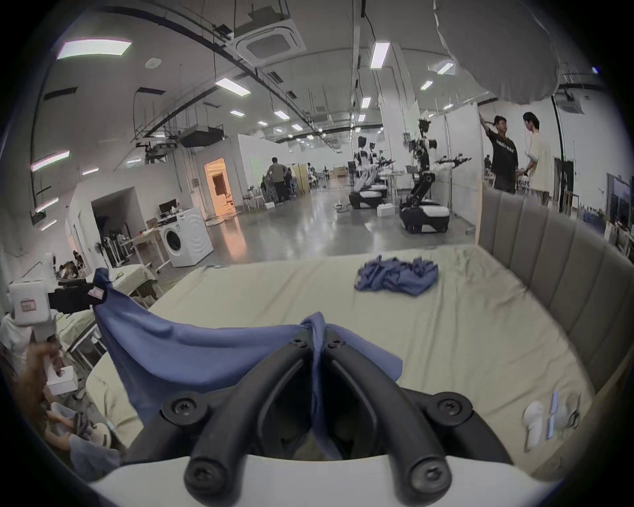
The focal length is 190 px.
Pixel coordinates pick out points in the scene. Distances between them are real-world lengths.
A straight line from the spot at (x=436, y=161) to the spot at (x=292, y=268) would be 2.2 m long.
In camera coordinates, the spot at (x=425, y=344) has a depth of 0.4 m.
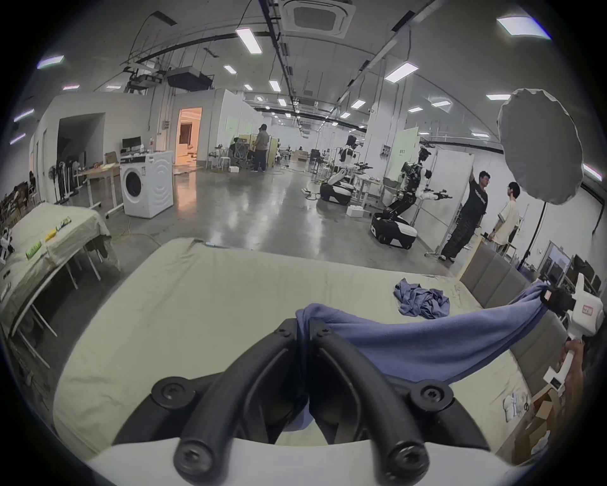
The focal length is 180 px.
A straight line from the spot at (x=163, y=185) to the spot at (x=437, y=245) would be 4.2 m long.
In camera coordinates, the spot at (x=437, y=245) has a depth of 2.4 m.
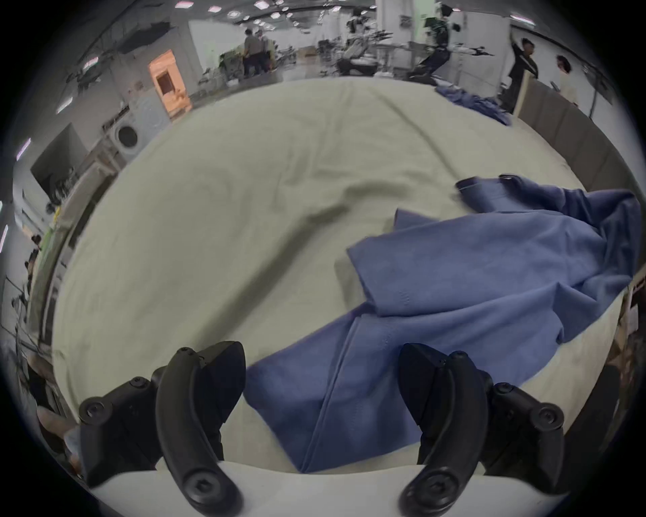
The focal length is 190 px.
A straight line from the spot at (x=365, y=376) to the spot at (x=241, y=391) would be 0.1 m long.
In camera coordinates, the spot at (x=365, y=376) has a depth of 0.1 m.
